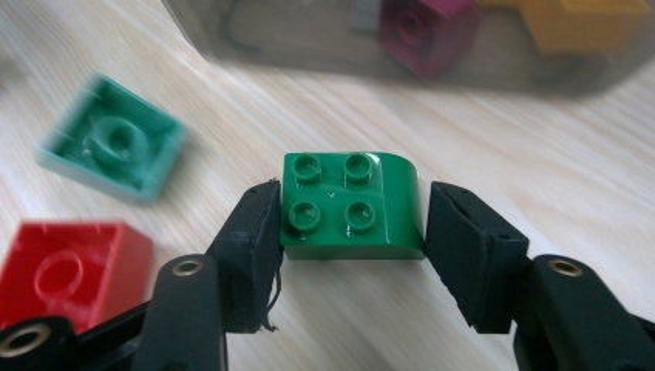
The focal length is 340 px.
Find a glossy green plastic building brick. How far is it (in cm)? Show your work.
Pixel: (111, 144)
Endpoints: (92, 185), (137, 96)
Span in pixels = sqrt((137 - 92)^2 + (185 - 96)^2) = 100 px
Actual span: about 3.8 cm
Depth = focal length * actual span / span in pixels = 340 * 3.8 / 100 = 12.9 cm
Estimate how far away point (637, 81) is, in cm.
14.9
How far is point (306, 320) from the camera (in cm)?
10.8
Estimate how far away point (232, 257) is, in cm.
6.7
